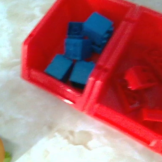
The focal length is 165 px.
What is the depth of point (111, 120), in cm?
23.7
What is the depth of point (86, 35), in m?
0.286
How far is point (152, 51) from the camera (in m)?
0.287
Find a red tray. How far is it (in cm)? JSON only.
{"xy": [50, 87], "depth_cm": 26.0}
